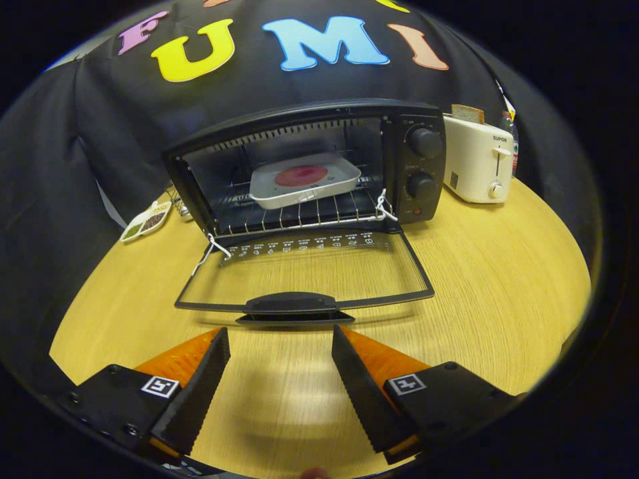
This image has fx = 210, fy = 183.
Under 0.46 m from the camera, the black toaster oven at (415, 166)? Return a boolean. True
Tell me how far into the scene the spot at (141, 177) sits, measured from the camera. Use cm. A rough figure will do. 60
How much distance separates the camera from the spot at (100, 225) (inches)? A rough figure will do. 21
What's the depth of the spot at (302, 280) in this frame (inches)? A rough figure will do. 9
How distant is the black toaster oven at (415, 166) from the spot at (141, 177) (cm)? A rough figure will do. 92
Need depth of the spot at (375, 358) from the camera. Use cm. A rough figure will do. 10
